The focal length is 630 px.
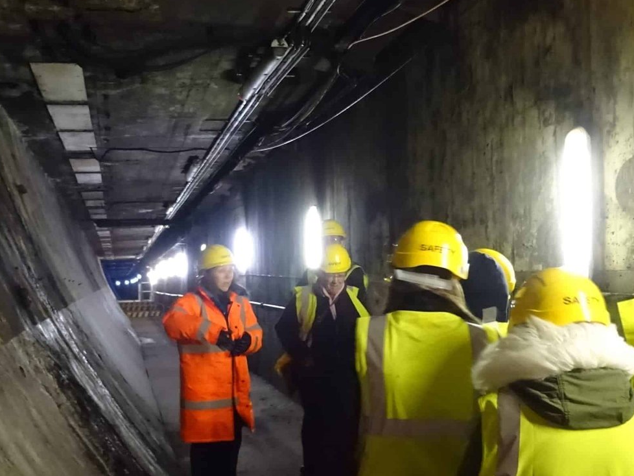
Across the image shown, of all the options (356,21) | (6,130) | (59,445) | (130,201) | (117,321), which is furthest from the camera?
(130,201)

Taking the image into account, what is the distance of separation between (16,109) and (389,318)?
6.53 metres

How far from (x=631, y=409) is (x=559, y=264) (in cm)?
269

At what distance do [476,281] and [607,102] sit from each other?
1.41m

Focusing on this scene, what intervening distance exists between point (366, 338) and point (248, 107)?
5329 millimetres

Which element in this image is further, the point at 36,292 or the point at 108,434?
the point at 36,292

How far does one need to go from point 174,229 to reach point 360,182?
40.6 ft

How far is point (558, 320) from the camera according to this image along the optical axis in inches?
82.2

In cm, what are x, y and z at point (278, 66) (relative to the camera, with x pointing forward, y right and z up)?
(625, -38, 168)

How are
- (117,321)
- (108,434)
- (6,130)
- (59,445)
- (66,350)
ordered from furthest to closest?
(117,321) > (6,130) > (66,350) > (108,434) > (59,445)

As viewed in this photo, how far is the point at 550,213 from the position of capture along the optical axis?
4.62m

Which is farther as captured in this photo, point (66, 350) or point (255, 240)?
point (255, 240)

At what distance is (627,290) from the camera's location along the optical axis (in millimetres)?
3912

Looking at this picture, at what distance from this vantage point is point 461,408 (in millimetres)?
2484

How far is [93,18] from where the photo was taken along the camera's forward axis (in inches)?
213

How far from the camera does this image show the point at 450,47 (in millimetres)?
5889

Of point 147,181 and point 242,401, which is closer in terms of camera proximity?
point 242,401

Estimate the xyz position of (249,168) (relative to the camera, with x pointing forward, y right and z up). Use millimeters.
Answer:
(12484, -1348, 1366)

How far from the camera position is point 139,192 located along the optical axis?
43.5 feet

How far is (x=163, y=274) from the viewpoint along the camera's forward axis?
31436 millimetres

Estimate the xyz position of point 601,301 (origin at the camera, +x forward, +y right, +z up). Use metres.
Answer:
(2.16, 0.98, -0.22)

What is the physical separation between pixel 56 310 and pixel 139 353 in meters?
6.77

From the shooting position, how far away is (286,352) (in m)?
4.76
